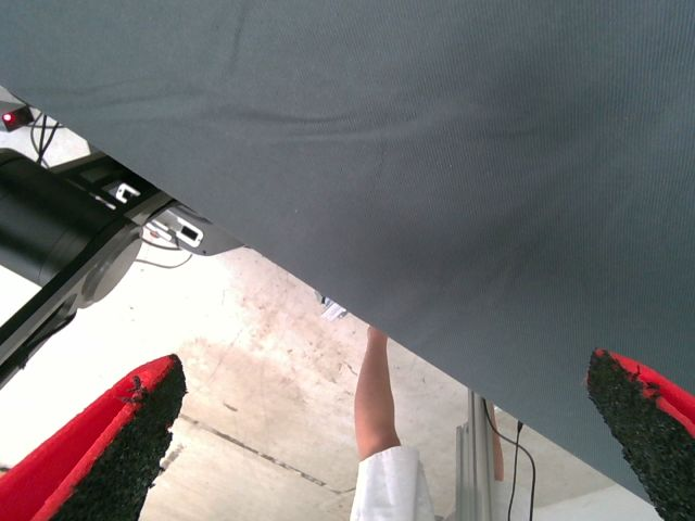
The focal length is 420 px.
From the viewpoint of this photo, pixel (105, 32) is 172 mm away.
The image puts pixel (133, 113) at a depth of 193 mm.
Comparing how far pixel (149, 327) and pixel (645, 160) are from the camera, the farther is pixel (149, 327).
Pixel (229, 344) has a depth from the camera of 1770 mm.
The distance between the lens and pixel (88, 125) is 201 mm.
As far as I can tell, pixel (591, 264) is 199 mm from the camera.
